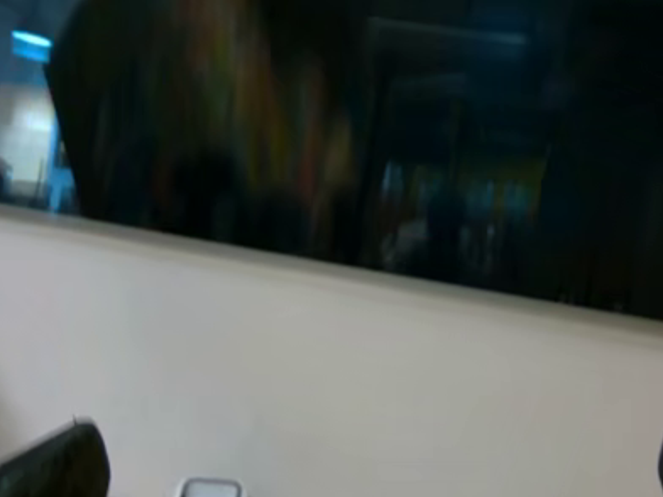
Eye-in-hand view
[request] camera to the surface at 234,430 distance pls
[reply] 29.2 inches
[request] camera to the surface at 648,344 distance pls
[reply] 24.9 inches
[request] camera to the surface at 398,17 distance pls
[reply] 26.1 inches
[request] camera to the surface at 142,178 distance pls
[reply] 29.6 inches
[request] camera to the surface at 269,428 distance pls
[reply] 28.9 inches
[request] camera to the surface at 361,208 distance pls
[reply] 27.3 inches
